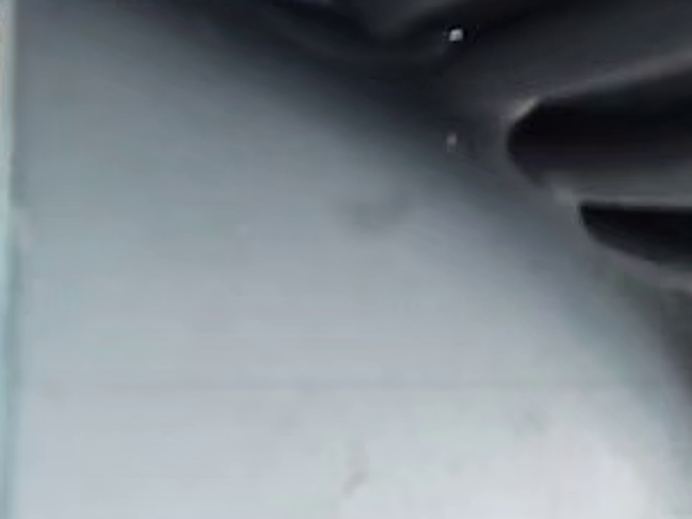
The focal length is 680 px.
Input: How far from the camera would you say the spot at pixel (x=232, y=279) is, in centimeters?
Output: 6.5 cm
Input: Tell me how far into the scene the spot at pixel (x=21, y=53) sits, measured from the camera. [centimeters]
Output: 6.5 cm
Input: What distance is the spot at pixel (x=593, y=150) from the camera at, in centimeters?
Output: 6.1 cm
